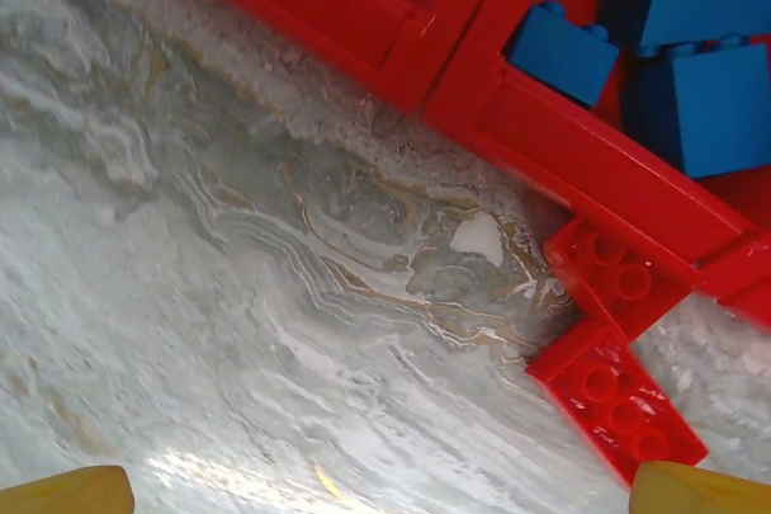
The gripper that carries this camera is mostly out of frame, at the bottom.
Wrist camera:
Question: How far should the hand move laterally to line up with the tray @ (x=556, y=133), in centimeters?
Answer: right by 5.3

Question: The tray @ (x=556, y=133) — how far ahead of the fingertips along the approach axis, in centimeters? Number only.
Answer: 8.6

Question: Which way, up or down in the wrist camera picture, should the jaws move so they point straight at the tray @ (x=556, y=133)?
Answer: up

